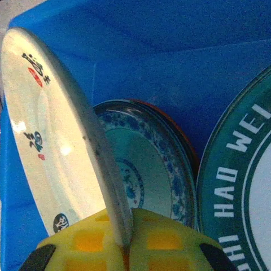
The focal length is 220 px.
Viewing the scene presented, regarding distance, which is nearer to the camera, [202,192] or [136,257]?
[136,257]

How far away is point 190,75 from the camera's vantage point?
0.18 m

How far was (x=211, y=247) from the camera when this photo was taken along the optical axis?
61 mm

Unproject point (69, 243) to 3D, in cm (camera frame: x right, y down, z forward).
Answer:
(-1.9, 3.1, 6.2)

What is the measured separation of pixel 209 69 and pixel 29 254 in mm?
244

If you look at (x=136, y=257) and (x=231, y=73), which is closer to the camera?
(x=136, y=257)

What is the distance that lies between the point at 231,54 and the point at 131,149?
3.94 inches

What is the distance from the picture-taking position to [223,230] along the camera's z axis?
135 mm

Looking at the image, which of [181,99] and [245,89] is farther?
[181,99]

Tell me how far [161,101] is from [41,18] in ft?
0.36

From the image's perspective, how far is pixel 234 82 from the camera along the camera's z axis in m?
0.16

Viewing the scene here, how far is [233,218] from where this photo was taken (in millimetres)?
135

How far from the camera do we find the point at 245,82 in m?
0.15

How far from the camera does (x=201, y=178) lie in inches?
5.42

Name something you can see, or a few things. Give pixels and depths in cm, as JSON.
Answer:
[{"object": "teal-patterned plate", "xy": [148, 169], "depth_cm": 17.1}, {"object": "cream plate", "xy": [49, 141], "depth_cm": 15.7}]

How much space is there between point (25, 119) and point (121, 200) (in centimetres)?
13.1

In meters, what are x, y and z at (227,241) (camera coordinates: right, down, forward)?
(0.055, 0.064, 0.134)

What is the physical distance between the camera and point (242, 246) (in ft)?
0.44
